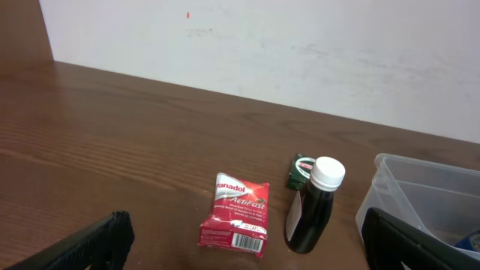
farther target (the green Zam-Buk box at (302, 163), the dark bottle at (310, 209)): green Zam-Buk box
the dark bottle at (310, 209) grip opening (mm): 40
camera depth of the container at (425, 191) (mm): 284
